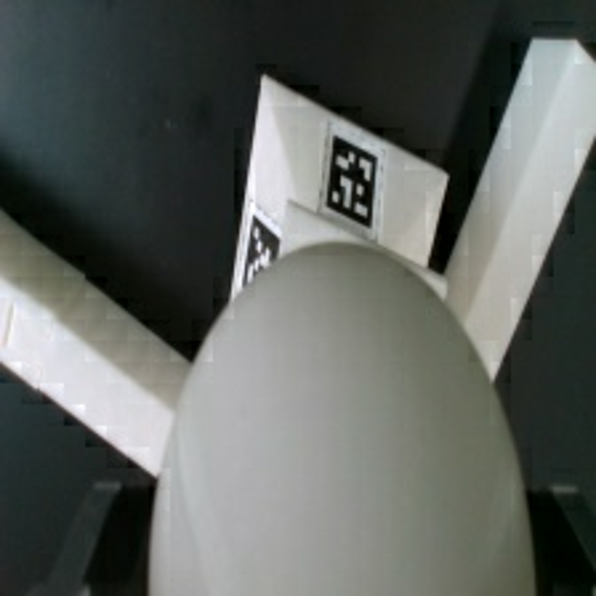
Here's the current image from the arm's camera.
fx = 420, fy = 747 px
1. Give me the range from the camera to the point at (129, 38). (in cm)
around 18.0 cm
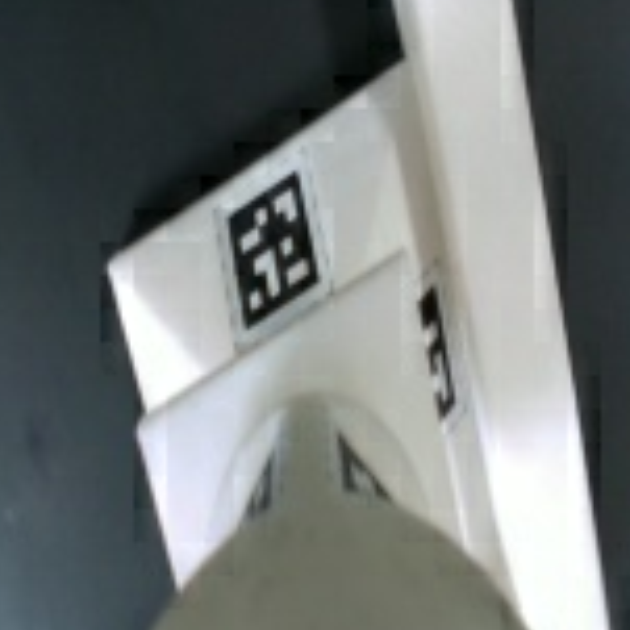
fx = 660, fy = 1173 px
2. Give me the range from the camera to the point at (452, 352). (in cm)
around 18.2 cm
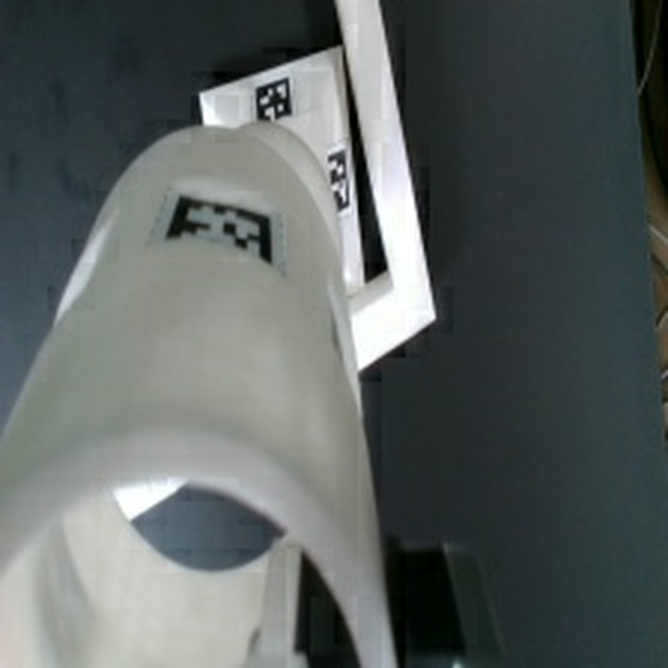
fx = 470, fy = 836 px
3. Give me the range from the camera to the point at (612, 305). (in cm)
around 32.0 cm
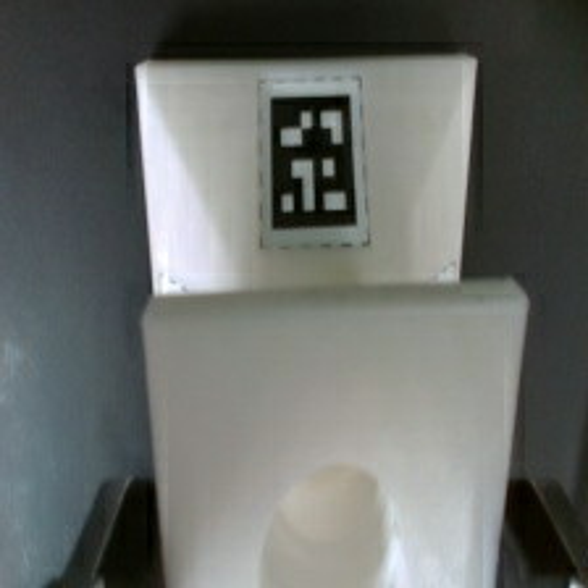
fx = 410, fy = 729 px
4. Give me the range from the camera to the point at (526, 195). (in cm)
around 12.6 cm
